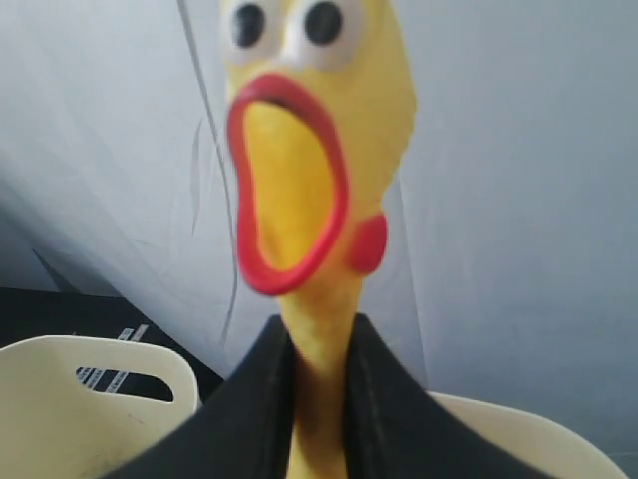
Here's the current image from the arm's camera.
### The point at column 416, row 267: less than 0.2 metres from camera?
no

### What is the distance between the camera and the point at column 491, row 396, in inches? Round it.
18 inches

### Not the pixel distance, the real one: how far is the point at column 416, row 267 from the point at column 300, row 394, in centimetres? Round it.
33 centimetres

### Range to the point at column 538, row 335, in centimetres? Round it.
42 centimetres

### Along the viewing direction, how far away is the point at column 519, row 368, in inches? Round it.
17 inches

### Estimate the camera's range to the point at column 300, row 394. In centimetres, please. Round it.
10 centimetres

